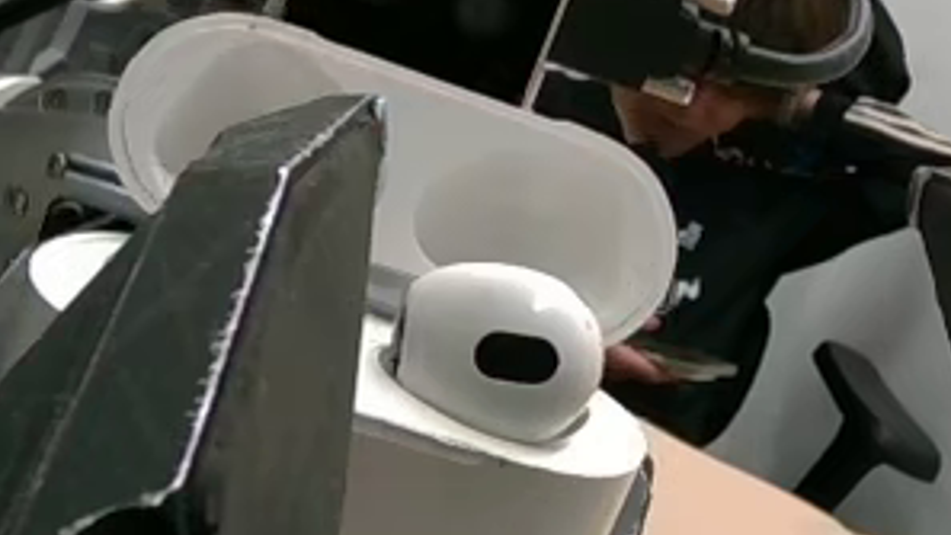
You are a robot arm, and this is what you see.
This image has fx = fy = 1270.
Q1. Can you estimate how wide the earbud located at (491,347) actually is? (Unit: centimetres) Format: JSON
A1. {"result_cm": 2.3}

